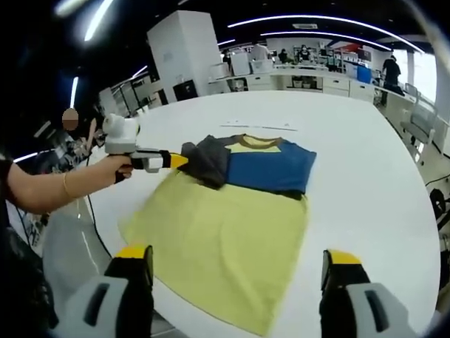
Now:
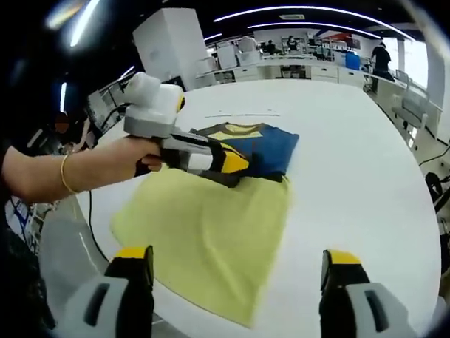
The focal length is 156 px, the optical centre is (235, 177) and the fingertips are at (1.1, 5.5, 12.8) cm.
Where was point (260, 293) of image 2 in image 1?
[278, 306]
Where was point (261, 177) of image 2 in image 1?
[281, 195]
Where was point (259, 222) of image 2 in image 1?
[278, 238]
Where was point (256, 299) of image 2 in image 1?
[274, 312]
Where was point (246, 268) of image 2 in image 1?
[263, 281]
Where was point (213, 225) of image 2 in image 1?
[231, 238]
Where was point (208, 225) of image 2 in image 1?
[225, 237]
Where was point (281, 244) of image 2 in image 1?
[298, 261]
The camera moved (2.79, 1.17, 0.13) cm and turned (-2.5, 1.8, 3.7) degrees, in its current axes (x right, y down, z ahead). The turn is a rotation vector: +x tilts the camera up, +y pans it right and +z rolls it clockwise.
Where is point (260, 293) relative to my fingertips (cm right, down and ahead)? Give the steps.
Same point in image 1: (278, 306)
Lens distortion: too large to triangulate
Depth by eye ≈ 15.0 cm
Right of the camera ≈ 3.1 cm
Down from the camera ≈ 14.1 cm
Offset = (right, down, depth) - fingertips = (3.1, 14.1, 15.0) - (1.1, 5.5, 12.8) = (2.0, 8.6, 2.2) cm
Between the fingers? no
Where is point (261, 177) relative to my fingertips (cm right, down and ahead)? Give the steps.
Same point in image 1: (281, 195)
Lens distortion: too large to triangulate
Depth by eye ≈ 28.4 cm
Right of the camera ≈ 4.9 cm
Down from the camera ≈ 0.1 cm
Offset = (right, down, depth) - fingertips = (4.9, 0.1, 28.4) - (1.1, 5.5, 12.8) = (3.8, -5.4, 15.6) cm
Between the fingers? no
